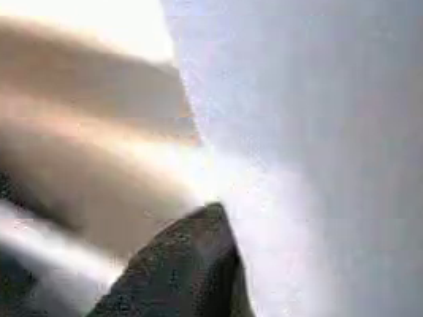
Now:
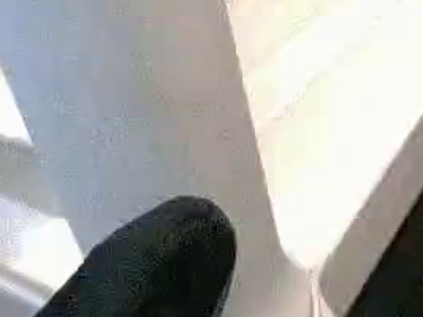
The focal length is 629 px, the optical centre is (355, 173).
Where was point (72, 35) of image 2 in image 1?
moved
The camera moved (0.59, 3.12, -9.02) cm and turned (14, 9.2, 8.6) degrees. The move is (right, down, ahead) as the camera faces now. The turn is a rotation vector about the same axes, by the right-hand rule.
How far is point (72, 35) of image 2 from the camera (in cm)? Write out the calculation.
In image 1: it moved, so can't triangulate
Depth by eye ≈ 10.9 cm
